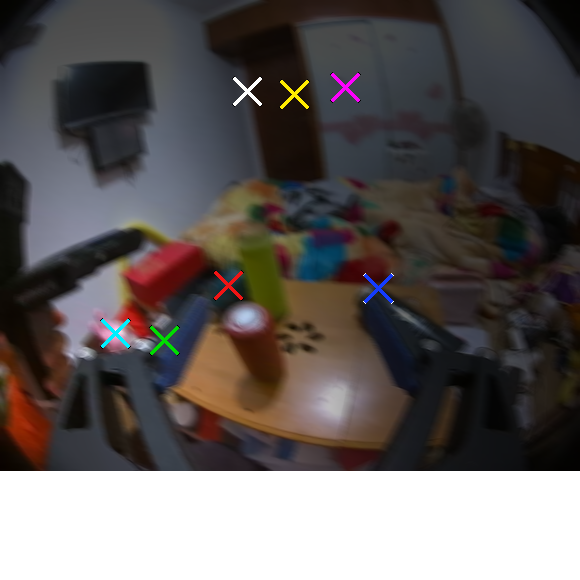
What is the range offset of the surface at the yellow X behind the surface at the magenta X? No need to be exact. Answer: 66 centimeters
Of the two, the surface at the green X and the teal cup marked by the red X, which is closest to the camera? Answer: The surface at the green X
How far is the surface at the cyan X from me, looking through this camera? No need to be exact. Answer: 39 centimeters
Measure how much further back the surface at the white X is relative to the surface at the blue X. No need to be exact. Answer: 217 centimeters
